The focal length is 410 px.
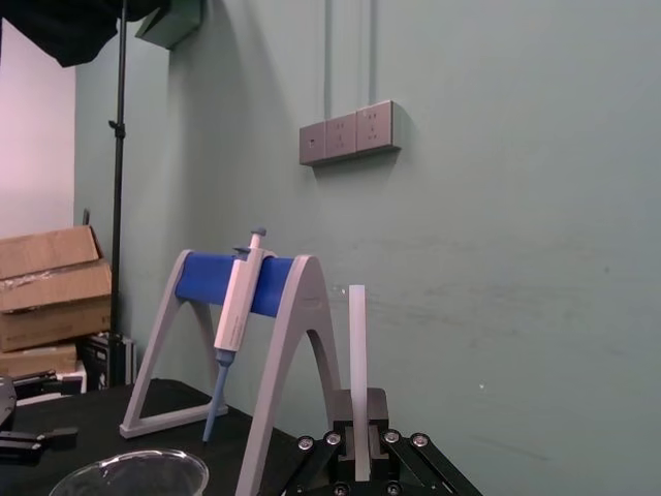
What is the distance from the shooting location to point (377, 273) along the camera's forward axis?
834mm

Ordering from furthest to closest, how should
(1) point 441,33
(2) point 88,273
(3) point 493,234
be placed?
1. (2) point 88,273
2. (1) point 441,33
3. (3) point 493,234

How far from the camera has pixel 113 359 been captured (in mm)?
1135

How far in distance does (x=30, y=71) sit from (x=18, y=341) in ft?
5.175

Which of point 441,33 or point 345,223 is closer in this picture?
point 441,33

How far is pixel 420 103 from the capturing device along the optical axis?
0.767 m

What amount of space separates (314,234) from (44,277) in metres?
1.271

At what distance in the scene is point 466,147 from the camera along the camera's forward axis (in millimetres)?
705

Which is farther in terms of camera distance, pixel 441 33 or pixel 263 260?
pixel 441 33

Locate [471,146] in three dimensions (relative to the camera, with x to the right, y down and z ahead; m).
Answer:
(0.235, -0.186, 0.697)

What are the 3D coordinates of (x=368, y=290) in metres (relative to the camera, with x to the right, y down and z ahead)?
(0.070, 0.076, 0.849)

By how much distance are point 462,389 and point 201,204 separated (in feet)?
3.249

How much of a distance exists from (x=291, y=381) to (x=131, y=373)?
38.44 inches

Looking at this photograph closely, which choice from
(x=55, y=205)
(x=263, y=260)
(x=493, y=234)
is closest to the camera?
(x=263, y=260)

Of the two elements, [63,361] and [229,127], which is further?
[63,361]

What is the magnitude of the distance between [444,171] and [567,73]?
0.232 meters

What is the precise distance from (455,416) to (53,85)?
2738 millimetres

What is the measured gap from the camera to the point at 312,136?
3.008 feet

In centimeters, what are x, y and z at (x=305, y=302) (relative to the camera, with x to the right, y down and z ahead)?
(-3.1, 5.1, 43.3)

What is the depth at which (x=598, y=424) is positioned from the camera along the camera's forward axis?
56.5cm

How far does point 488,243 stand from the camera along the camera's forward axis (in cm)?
67.7

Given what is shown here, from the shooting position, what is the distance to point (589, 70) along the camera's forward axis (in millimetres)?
578

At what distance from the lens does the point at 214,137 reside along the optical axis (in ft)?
4.203
